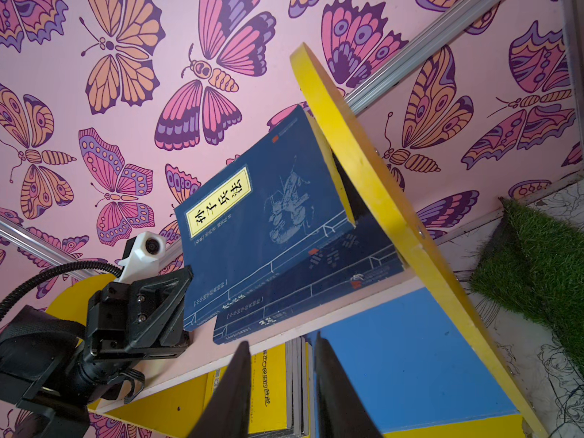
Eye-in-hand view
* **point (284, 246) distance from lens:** 18.6 cm
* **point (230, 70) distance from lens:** 44.0 cm
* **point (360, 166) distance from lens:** 12.6 cm
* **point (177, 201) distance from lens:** 61.2 cm
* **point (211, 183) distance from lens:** 26.9 cm
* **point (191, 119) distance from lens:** 49.3 cm
